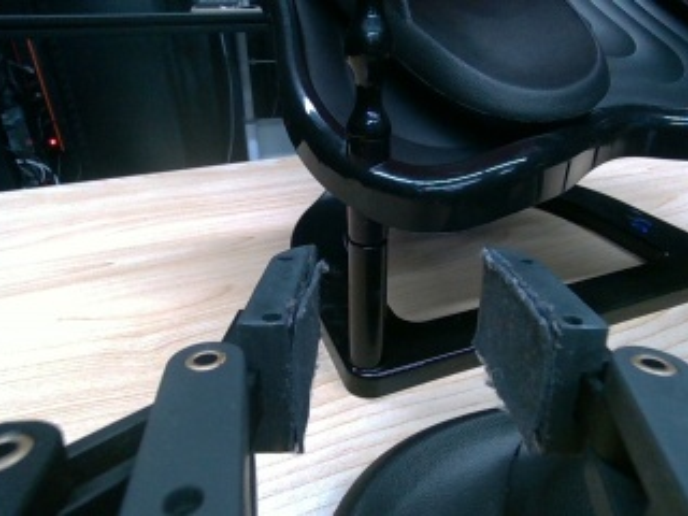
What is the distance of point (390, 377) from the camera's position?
8.53 inches

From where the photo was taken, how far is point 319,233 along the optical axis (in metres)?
0.333

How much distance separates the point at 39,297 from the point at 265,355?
28.1cm

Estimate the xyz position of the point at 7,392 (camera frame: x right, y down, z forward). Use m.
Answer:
(-0.162, 0.065, 0.226)

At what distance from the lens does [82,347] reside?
254 mm

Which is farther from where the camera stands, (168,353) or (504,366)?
(168,353)

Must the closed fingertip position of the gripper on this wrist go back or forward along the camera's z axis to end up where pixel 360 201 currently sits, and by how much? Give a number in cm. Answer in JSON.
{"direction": "forward", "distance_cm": 5.7}

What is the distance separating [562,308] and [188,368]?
0.061m

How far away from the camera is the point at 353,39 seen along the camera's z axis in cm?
14.8

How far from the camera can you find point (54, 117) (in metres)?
1.688

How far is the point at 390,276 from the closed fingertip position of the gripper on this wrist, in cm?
19.5

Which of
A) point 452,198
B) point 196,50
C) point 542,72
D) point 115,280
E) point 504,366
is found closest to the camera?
point 504,366

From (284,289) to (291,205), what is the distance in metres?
0.328

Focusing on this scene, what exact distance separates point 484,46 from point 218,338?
194 millimetres

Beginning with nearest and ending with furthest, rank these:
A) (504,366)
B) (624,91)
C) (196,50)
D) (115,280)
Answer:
1. (504,366)
2. (624,91)
3. (115,280)
4. (196,50)

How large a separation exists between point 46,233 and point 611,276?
408 millimetres

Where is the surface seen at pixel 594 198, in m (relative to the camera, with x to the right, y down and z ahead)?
(0.203, -0.048, 0.371)

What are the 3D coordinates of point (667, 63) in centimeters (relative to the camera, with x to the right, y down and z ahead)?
(18.3, -11.0, 25.7)

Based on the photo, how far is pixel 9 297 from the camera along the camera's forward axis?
0.294 m

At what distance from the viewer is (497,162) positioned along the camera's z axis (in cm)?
17.0

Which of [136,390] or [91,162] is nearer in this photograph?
[136,390]

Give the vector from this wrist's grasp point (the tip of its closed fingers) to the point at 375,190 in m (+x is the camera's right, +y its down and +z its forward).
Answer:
(-0.001, -0.032, 0.052)

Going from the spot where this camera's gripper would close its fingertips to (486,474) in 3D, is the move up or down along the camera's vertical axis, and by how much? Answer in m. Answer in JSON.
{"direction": "down", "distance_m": 0.071}

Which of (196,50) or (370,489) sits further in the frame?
(196,50)

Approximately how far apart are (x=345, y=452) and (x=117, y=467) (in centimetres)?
14.3

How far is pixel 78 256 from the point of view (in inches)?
13.24

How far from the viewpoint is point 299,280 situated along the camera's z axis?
9.1 centimetres
